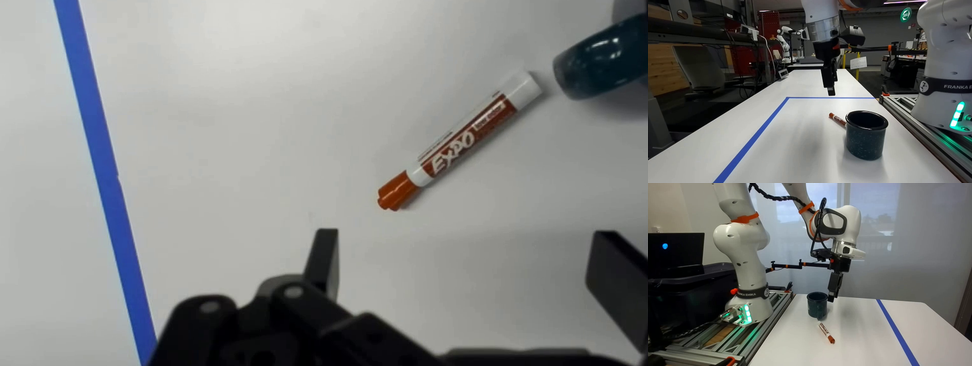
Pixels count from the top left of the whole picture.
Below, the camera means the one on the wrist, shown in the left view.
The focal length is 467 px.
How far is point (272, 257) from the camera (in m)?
0.353
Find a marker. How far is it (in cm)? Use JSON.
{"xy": [464, 144], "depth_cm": 28.3}
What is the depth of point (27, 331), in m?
0.453
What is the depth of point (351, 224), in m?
0.329
